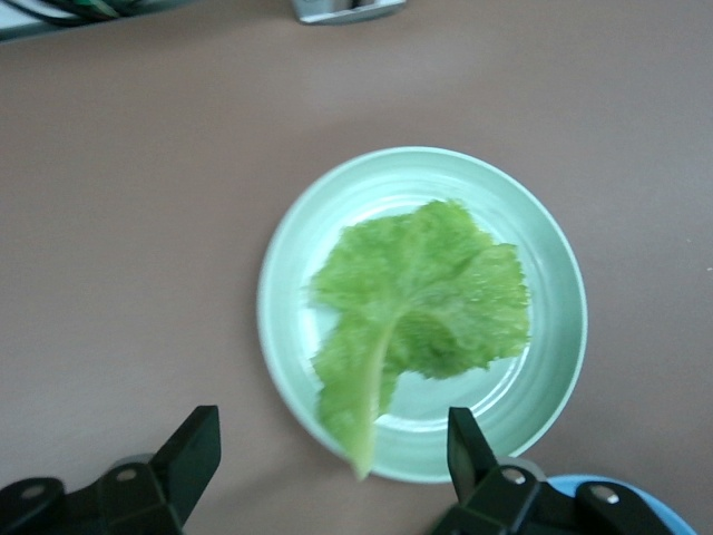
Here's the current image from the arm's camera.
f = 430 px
Does the distance from the fingertips to the lettuce at (429, 298), in a straight line, come to at most 0.07 m? Reply YES or NO.
NO

If the robot picked up the lettuce at (429, 298) and carried it over to the green plate at (516, 398), would it move up or down in the image?
Down

To come in line with the stationary gripper, must the green plate at (516, 398) move to the left? Reply YES or NO.
YES

